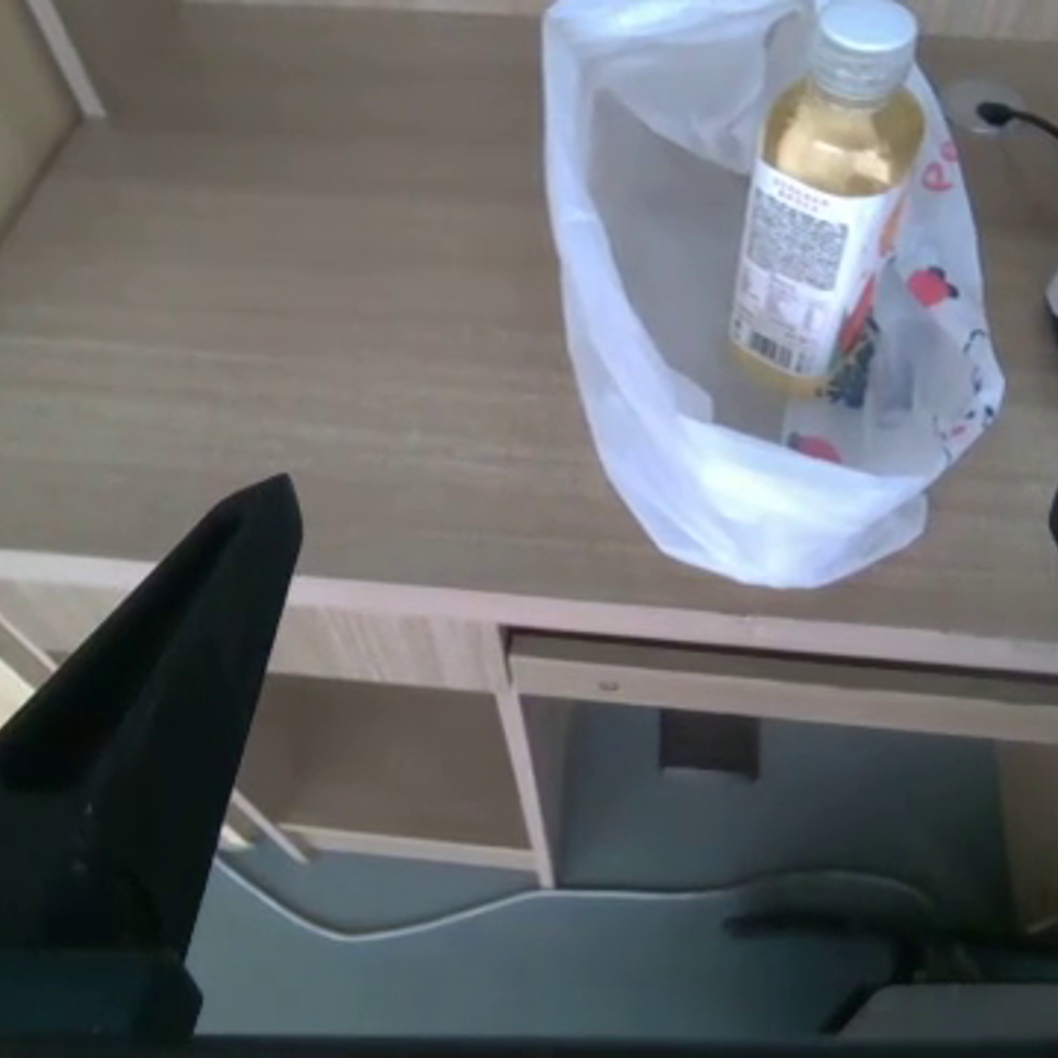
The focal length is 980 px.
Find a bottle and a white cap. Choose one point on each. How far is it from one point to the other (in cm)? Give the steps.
Bottle: at (847, 121), depth: about 38.5 cm
White cap: at (865, 42), depth: about 36.4 cm
Difference in the image plane: about 2.1 cm
Depth difference = 38.5 - 36.4 = 2.1 cm
Distance = sqrt(difference in the image plane^2 + depth difference^2) = sqrt(2.1^2 + 2.1^2) = 3.0 cm
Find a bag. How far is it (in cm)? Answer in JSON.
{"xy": [774, 495], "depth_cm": 37.2}
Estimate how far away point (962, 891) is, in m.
1.06
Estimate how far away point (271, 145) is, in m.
0.62
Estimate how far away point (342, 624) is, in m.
0.52
